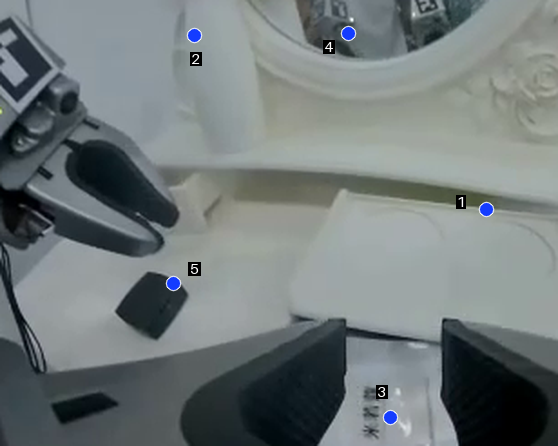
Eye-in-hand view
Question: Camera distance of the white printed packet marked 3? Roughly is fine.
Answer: Approximately 165mm.

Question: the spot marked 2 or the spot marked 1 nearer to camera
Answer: The spot marked 1.

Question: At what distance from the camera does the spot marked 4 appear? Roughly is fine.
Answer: Approximately 340mm.

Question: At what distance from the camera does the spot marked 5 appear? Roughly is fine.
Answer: Approximately 331mm.

